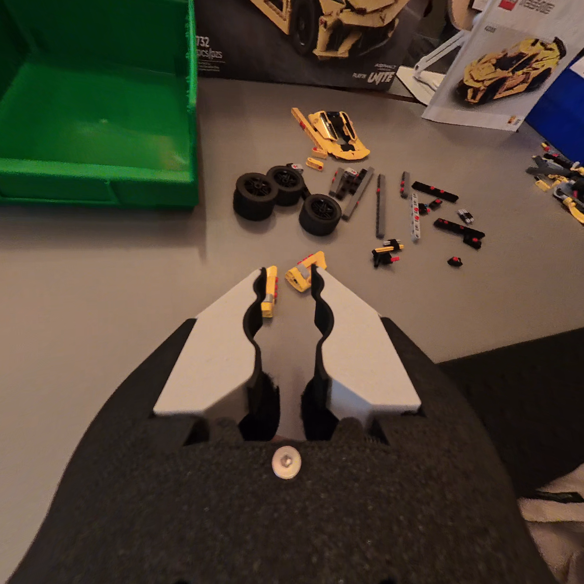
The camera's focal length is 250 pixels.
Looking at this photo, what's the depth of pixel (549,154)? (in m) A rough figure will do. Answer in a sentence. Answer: The distance between the lens and pixel (549,154) is 0.53 m.
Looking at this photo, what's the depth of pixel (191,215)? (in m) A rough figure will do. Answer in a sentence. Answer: The distance between the lens and pixel (191,215) is 0.25 m.
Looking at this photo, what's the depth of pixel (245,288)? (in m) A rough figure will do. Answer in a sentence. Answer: The distance between the lens and pixel (245,288) is 0.11 m.
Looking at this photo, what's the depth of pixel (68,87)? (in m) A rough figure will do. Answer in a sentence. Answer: The distance between the lens and pixel (68,87) is 0.29 m.
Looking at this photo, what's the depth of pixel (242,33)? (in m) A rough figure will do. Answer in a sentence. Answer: The distance between the lens and pixel (242,33) is 0.35 m.
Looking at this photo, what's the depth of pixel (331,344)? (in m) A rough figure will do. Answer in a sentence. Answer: The distance between the lens and pixel (331,344) is 0.08 m.
